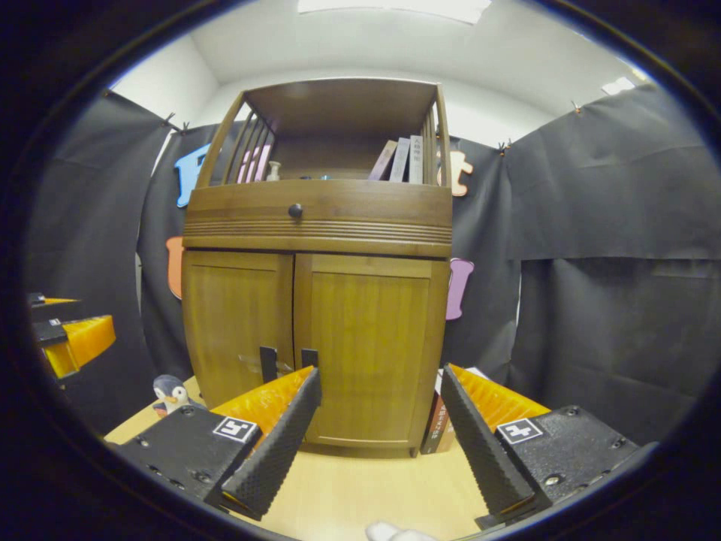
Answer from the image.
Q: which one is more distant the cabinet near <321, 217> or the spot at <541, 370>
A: The spot at <541, 370>
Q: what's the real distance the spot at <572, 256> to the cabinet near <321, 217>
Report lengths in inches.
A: 32.2 in
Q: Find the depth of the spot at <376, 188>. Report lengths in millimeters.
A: 318 mm
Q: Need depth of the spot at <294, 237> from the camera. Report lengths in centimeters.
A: 31.8 cm
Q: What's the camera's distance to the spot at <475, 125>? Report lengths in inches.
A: 25.8 in
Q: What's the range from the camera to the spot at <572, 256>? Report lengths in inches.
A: 22.9 in
